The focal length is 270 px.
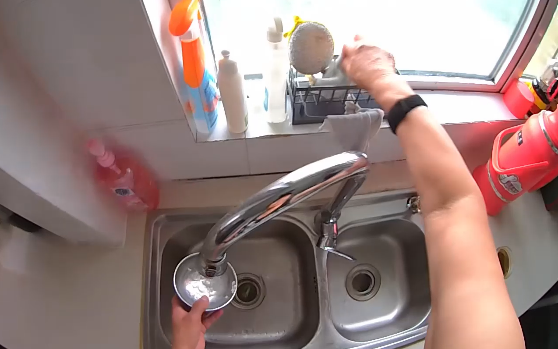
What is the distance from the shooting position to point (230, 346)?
0.602 meters

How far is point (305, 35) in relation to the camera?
45.1 centimetres

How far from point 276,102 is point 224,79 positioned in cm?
10.8

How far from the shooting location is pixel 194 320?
389 millimetres

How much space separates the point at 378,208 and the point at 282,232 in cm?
28.8

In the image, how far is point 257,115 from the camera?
0.567m

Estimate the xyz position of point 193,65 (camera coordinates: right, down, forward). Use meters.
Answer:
(-0.134, -0.174, 0.390)

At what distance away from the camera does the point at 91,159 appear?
0.462 metres

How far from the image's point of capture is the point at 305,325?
25.72 inches

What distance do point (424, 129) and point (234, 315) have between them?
68.8 centimetres

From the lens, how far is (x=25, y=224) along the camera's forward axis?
530mm

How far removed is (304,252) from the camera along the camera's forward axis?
73.9cm

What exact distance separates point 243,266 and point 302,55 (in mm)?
602

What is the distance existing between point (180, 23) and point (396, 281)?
33.65 inches

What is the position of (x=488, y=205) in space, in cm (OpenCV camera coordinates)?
(70.0, 12.0, 69.0)

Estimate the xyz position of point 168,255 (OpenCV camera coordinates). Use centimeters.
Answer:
(-26.5, 20.6, 60.5)

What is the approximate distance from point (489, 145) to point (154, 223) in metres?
0.965

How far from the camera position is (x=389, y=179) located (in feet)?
2.264
